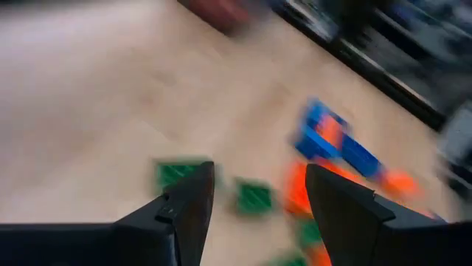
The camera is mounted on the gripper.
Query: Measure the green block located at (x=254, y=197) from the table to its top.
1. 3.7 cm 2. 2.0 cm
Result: 2
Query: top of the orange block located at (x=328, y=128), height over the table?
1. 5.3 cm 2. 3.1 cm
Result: 2
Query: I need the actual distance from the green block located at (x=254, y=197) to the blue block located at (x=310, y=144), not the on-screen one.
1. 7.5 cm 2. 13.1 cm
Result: 2
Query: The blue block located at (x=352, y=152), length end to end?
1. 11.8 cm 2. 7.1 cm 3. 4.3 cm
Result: 2
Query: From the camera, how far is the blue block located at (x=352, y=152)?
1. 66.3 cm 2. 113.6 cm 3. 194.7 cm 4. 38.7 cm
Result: 4
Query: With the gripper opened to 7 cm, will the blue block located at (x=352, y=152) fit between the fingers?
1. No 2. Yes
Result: 2
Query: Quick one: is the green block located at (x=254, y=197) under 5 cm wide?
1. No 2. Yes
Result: 2
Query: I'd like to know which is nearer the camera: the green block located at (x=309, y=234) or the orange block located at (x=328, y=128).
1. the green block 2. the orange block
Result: 1
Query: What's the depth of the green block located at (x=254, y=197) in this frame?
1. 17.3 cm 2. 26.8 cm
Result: 2
